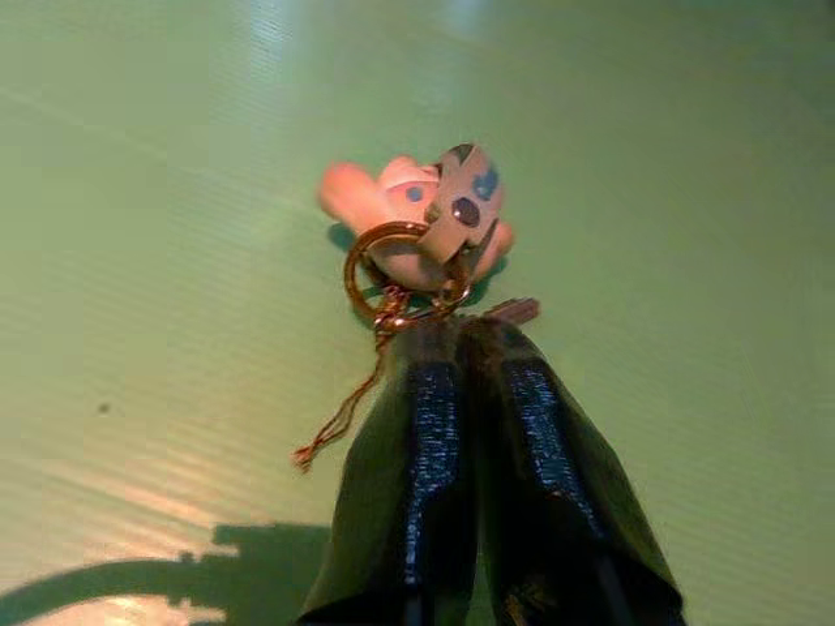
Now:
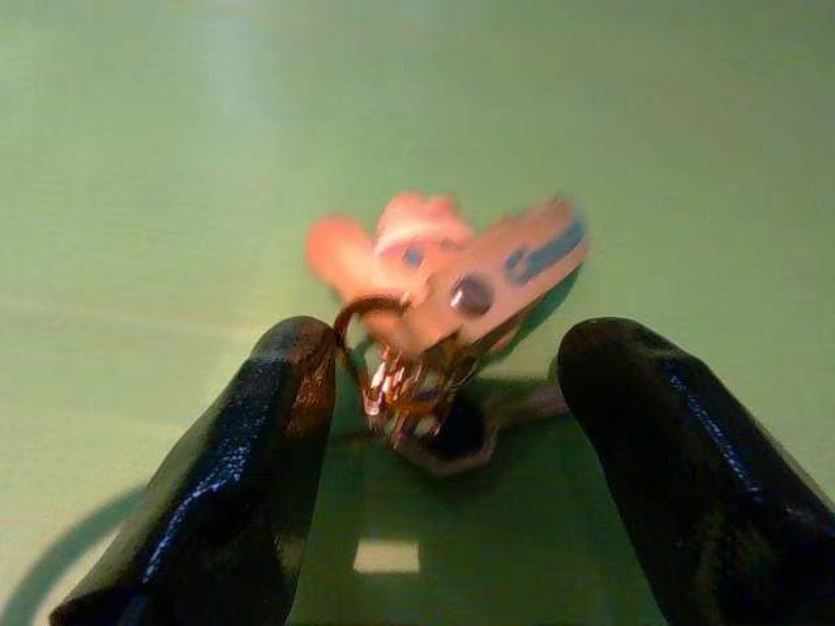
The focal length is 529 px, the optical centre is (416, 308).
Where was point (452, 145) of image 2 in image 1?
[483, 107]
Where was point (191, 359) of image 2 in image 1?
[271, 184]
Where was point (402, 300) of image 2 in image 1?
moved
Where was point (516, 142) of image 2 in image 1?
[530, 118]
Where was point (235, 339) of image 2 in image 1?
[305, 181]
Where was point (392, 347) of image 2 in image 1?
moved
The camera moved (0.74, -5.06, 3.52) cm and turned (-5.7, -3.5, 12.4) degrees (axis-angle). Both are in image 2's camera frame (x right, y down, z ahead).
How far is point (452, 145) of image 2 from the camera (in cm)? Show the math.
Match in image 1: (483, 107)
Lens distortion: small
Without the rotation = (483, 107) rotated by (5.7, 3.5, -12.4) degrees = (467, 29)
Disparity in y = 29 - 145 = -116 px
Pixels from centre = 29 - 308 = -279 px
Depth = (focal length * move down - pixels from centre * move ahead) / disparity = (529 * (-5.06) - (-279) * 3.52) / (-116) = (-2676.74 - (-982.08)) / (-116) = -1694.66 / (-116) = 14.6 cm
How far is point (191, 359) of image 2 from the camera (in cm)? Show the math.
Match in image 1: (271, 184)
Lens distortion: small
Without the rotation = (271, 184) rotated by (5.7, 3.5, -12.4) degrees = (273, 161)
Disparity in y = 161 - 359 = -198 px
Pixels from centre = 161 - 308 = -147 px
Depth = (focal length * move down - pixels from centre * move ahead) / disparity = (529 * (-5.06) - (-147) * 3.52) / (-198) = (-2676.74 - (-517.44)) / (-198) = -2159.3 / (-198) = 10.9 cm
